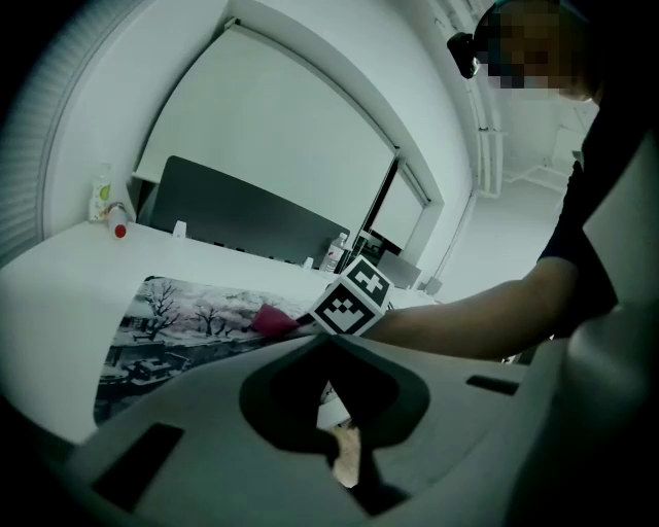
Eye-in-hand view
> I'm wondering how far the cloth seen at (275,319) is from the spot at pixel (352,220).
Estimated: 89.8 cm.
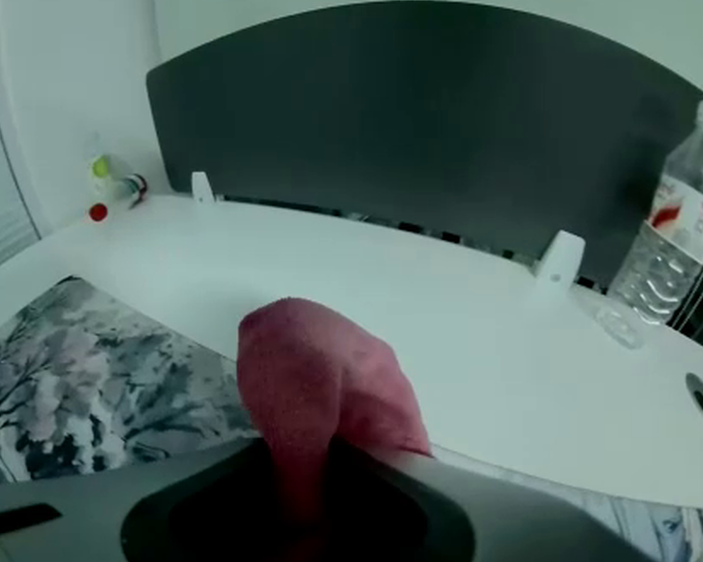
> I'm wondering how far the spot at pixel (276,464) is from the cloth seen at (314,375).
Estimated: 4.0 cm.
